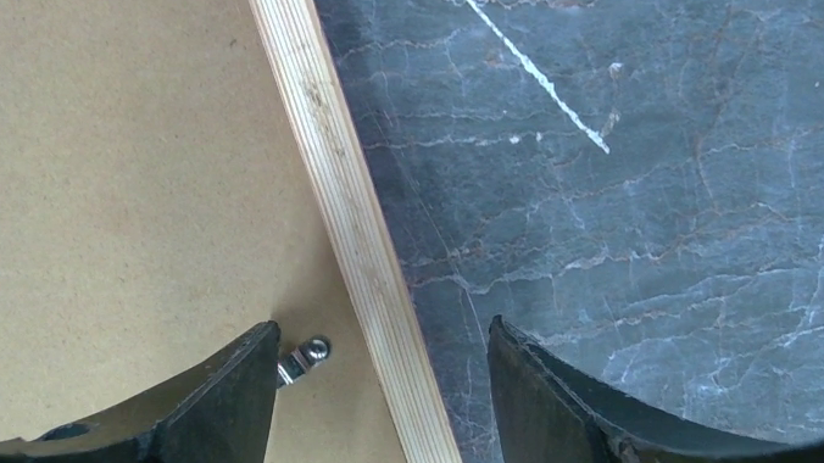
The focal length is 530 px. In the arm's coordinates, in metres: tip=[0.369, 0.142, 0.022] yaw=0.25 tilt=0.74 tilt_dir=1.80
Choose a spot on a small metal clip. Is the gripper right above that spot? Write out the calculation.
Small metal clip: at (310, 353)
Going straight down, the gripper lands at: (382, 332)
Error right in the picture ≈ -0.022 m
Error up in the picture ≈ -0.008 m
Picture right, in the arm's axes = (cos(yaw), sin(yaw)) = (cos(0.25), sin(0.25)) = (0.969, 0.247)
Picture up, in the arm's axes = (-sin(yaw), cos(yaw)) = (-0.247, 0.969)
Move = error right × picture right + error up × picture up = -0.022 × (0.969, 0.247) + (-0.008) × (-0.247, 0.969) = (-0.019, -0.013) m
New position = tip + move = (0.369, 0.142) + (-0.019, -0.013) = (0.350, 0.129) m
Distance to move = √((-0.019)² + (-0.013)²) = 0.023 m
Lined up (within 0.02 m)? 0.023 ≥ 0.02, so no
